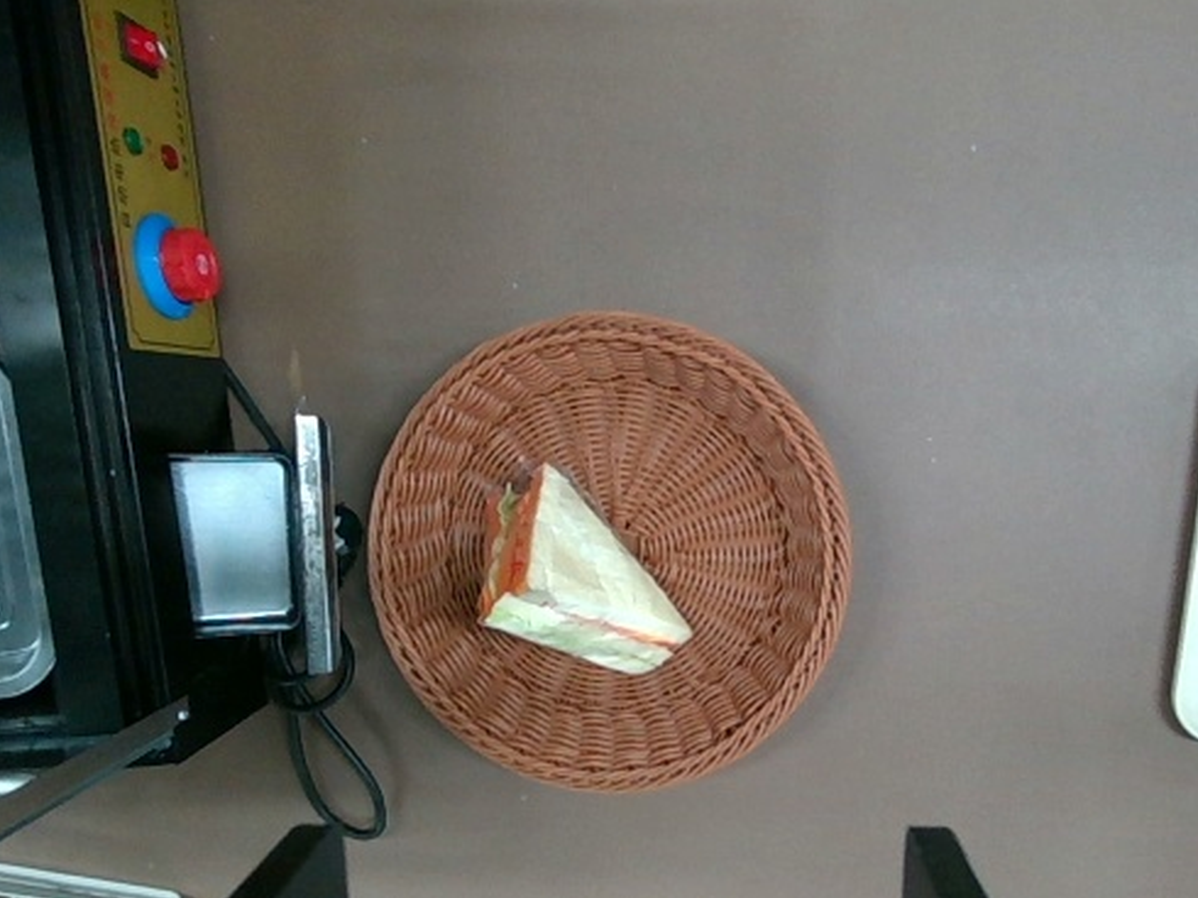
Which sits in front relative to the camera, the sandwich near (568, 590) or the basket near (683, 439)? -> sandwich
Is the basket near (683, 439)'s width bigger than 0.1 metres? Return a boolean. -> true
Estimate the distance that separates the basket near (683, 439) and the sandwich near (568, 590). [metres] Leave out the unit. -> 0.139
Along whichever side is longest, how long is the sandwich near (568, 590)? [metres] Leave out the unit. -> 0.130
